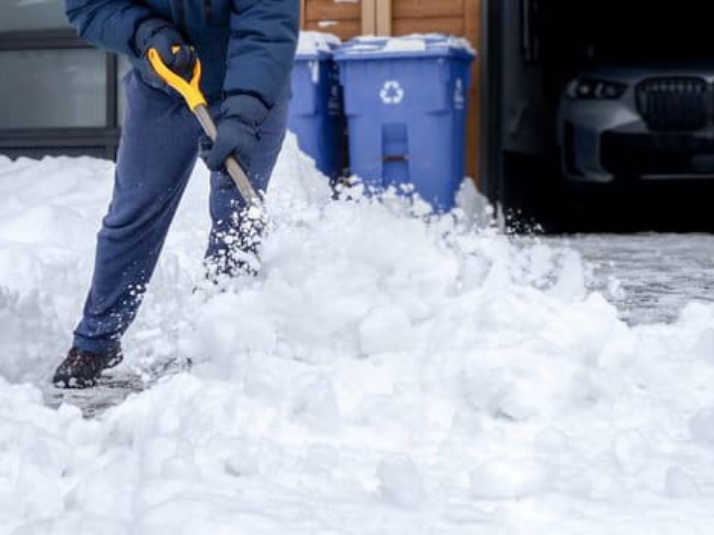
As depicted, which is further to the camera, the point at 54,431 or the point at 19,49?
the point at 19,49

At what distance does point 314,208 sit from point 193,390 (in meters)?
1.66

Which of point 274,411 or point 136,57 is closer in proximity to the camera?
point 274,411

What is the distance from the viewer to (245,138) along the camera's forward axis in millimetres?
3444

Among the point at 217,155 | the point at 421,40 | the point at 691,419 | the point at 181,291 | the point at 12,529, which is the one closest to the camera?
the point at 12,529

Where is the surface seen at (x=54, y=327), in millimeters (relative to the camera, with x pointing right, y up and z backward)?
(-921, -184, -4086)

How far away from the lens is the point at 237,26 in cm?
354

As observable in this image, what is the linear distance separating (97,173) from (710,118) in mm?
3671

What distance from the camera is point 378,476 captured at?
2.40 m

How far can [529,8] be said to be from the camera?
33.0 feet

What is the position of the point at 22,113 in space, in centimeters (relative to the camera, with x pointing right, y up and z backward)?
(-210, 96, -842)

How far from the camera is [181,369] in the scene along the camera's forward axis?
370 centimetres

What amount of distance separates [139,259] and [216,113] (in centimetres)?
48

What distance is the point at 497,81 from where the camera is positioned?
26.9ft

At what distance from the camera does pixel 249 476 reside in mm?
2510

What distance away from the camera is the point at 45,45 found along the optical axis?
325 inches

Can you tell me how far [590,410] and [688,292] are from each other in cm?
224

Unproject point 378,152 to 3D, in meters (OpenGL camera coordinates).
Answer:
(0.12, 0.64, -7.39)

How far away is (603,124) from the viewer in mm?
8144

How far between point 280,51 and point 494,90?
4.71 m

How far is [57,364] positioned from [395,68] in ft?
12.5

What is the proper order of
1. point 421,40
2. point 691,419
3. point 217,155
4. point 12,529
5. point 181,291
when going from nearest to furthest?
point 12,529
point 691,419
point 217,155
point 181,291
point 421,40

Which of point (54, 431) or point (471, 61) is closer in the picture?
point (54, 431)
